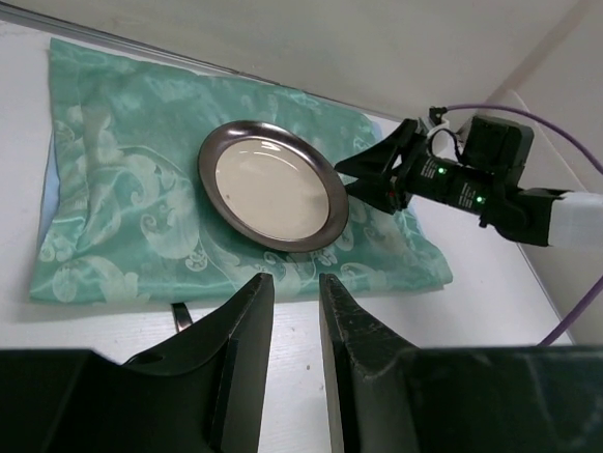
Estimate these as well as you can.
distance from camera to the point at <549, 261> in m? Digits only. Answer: 0.834
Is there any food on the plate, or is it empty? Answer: It is empty
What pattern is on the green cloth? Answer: Pale floral and leafy swirls
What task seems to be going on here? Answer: A robot arm seems to be picking up or placing a plate on a cloth.
